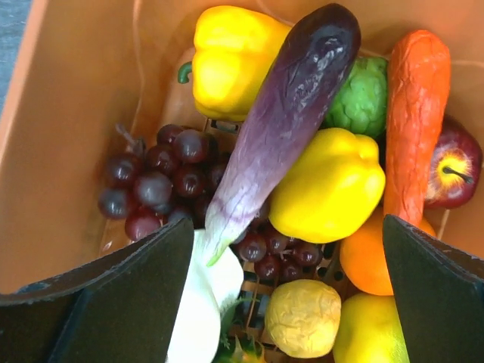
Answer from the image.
- From the camera's view, to reach the carrot, which way must the yellow pepper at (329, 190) travel horizontally?
- Right.
- To drag the yellow pepper across to the carrot, does it go up or down in the image?
- Up.
